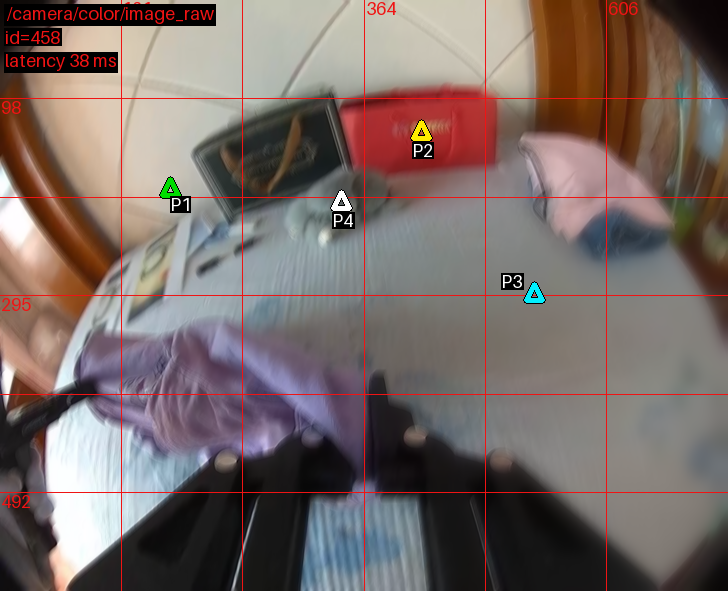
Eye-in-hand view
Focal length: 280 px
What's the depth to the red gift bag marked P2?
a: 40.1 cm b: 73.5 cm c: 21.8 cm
a

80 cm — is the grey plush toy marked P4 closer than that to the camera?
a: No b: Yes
b

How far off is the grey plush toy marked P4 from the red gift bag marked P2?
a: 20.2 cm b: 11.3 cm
a

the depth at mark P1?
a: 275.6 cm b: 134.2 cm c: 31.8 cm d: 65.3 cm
d

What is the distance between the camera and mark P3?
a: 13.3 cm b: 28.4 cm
b

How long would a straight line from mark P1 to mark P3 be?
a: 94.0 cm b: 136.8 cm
a

